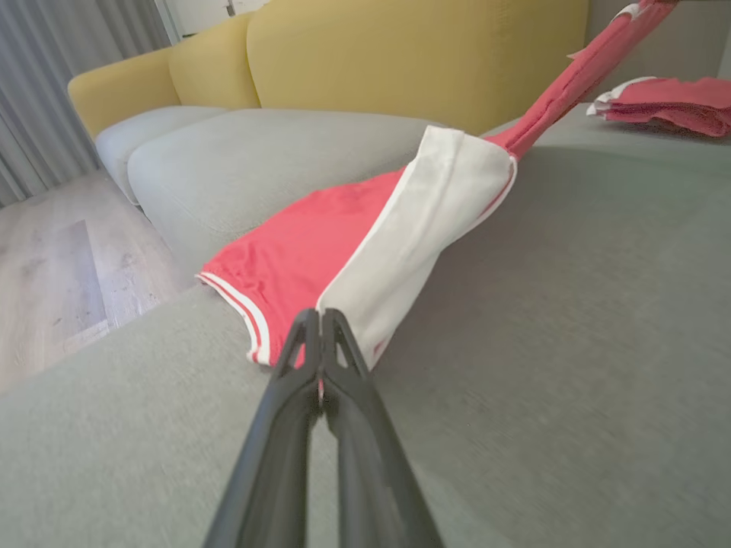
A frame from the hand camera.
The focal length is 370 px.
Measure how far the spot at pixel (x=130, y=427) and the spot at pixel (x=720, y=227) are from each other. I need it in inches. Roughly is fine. It's about 17 inches.
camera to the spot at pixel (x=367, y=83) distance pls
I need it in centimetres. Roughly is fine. 98 centimetres.
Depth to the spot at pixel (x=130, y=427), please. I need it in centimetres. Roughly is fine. Looks like 22 centimetres.
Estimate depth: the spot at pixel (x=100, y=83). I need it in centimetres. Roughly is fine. 204 centimetres, roughly.
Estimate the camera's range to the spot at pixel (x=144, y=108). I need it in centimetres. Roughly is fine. 222 centimetres, roughly.
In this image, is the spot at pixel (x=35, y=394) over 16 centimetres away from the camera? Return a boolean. True
